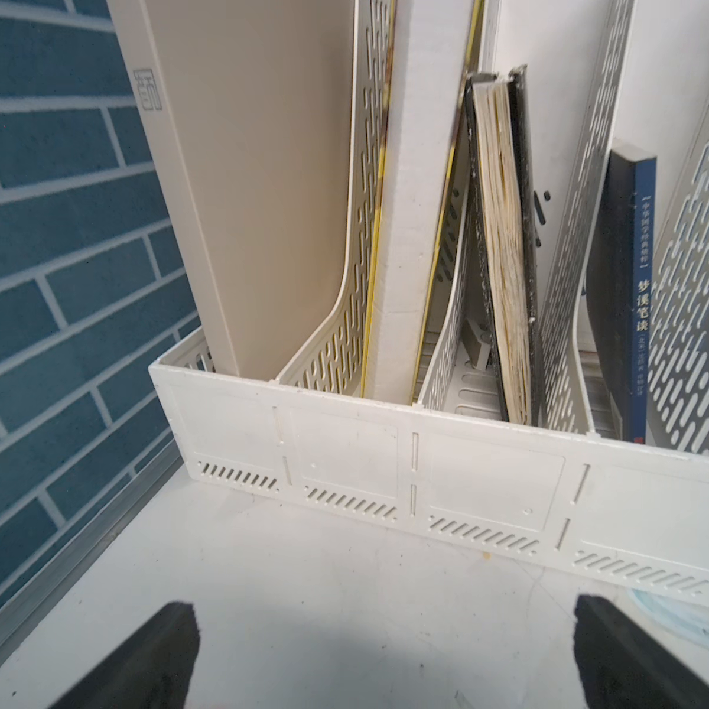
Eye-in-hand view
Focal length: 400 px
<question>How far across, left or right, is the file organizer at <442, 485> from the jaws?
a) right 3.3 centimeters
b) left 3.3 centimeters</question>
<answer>a</answer>
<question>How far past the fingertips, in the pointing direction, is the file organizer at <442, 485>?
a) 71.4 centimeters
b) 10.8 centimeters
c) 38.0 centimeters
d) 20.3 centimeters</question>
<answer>b</answer>
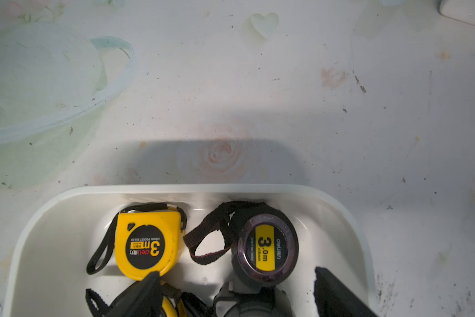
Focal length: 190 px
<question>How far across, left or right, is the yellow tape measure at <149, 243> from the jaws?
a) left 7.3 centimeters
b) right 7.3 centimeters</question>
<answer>a</answer>
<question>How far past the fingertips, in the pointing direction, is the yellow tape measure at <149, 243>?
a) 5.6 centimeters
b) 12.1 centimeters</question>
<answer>a</answer>
